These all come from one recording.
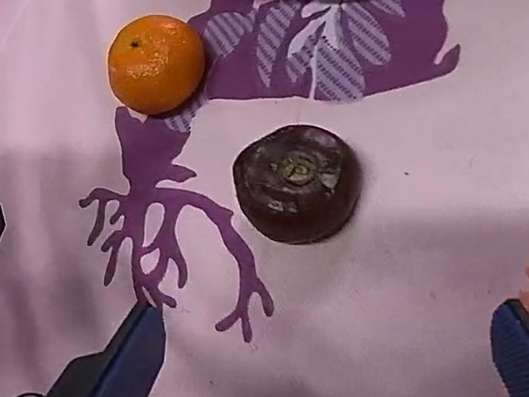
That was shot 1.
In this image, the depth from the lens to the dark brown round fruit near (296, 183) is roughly 0.158 meters.
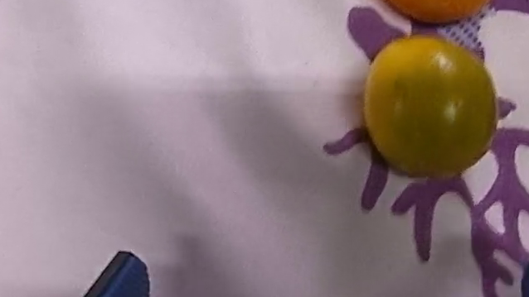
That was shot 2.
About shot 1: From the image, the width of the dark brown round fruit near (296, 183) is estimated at 0.043 meters.
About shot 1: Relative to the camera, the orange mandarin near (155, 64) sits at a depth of 0.189 meters.
